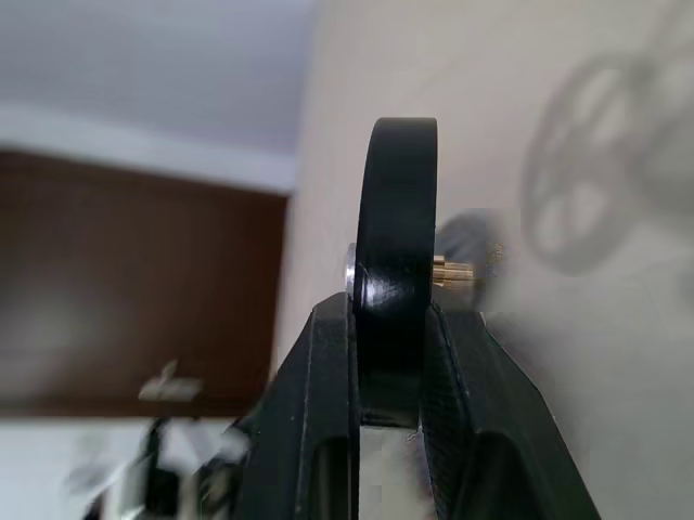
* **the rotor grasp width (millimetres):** 15
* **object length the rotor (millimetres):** 71
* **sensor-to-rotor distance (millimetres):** 85
